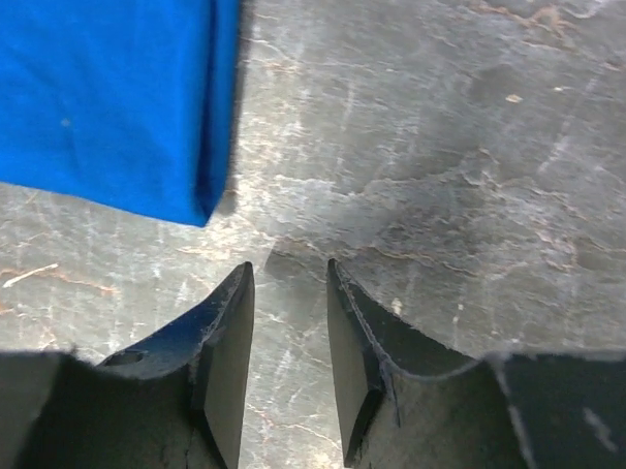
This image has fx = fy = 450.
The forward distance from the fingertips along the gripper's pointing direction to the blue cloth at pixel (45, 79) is 6 cm.
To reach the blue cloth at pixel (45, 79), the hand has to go left.
